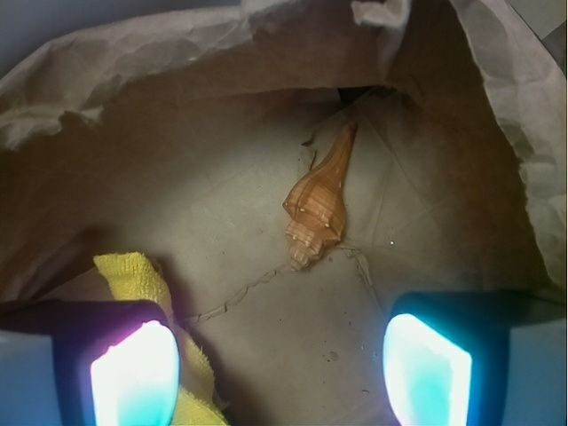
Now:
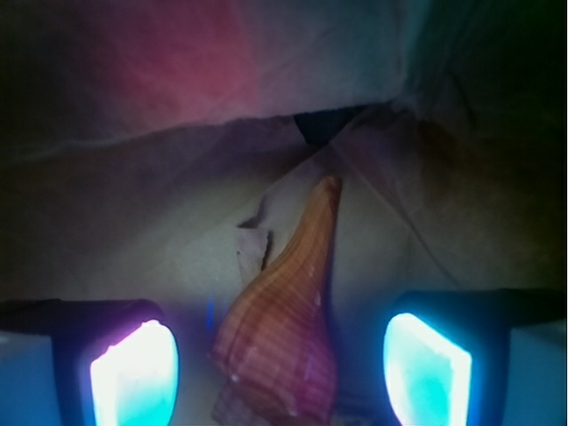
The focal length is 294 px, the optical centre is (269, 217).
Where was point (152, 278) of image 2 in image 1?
[246, 172]
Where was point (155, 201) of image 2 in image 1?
[251, 127]
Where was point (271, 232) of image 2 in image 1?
[316, 150]
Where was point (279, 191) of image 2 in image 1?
[321, 128]
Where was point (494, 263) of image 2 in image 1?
[437, 177]
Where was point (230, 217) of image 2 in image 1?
[291, 141]
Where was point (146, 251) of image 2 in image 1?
[244, 156]
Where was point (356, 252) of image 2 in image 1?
[361, 166]
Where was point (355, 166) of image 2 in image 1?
[366, 117]
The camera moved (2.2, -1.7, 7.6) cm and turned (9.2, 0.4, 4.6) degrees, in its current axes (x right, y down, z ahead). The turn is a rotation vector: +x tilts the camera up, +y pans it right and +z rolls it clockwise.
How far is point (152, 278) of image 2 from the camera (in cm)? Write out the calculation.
In image 1: (246, 172)
Lens distortion: small
Without the rotation = (246, 172) rotated by (-9.2, -0.4, -4.6) degrees = (243, 222)
Shift in x = 243 - 152 = 91 px
Pixels from centre = 243 - 269 = -26 px
Depth = (focal length * move right - pixels from centre * move ahead) / shift = (294 * 2.2 - (-26) * 7.6) / 91 = (646.8 - (-197.6)) / 91 = 844.4 / 91 = 9.3 cm
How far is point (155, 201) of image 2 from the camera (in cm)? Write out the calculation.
In image 1: (251, 127)
Lens distortion: small
Without the rotation = (251, 127) rotated by (-9.2, -0.4, -4.6) degrees = (245, 178)
Shift in x = 245 - 155 = 90 px
Pixels from centre = 245 - 269 = -24 px
Depth = (focal length * move right - pixels from centre * move ahead) / shift = (294 * 2.2 - (-24) * 7.6) / 90 = (646.8 - (-182.4)) / 90 = 829.2 / 90 = 9.2 cm
